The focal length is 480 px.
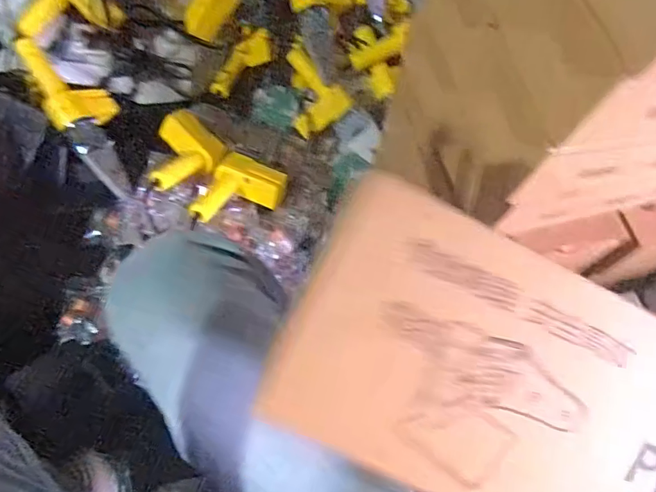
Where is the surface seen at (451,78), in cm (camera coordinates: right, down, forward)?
(12.0, -16.3, 47.0)

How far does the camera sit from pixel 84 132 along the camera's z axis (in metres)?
0.775

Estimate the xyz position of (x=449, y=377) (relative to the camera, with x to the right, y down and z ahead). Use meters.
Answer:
(0.057, 0.062, 0.228)

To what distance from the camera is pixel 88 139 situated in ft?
2.554

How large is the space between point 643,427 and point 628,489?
3.2cm

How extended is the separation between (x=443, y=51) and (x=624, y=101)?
210mm

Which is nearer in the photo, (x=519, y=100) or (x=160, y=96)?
(x=519, y=100)

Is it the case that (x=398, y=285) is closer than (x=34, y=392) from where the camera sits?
Yes

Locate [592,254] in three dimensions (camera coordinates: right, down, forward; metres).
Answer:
(0.276, 0.008, 0.504)

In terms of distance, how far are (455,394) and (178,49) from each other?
825mm

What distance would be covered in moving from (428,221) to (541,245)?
335mm

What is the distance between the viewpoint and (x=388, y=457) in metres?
0.233

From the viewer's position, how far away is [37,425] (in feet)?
2.256

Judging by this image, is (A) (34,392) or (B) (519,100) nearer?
(B) (519,100)

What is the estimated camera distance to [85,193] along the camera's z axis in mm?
798

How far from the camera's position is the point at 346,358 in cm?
22.2

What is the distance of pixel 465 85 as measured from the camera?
0.447 metres

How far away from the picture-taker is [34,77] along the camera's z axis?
765 mm

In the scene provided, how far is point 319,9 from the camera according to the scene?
2.739 ft

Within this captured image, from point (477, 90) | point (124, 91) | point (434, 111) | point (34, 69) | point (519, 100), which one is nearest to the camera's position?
point (519, 100)

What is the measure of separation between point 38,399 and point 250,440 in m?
0.510

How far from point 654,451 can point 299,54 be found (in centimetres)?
81.2

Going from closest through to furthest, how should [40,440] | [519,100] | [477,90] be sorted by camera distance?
[519,100]
[477,90]
[40,440]
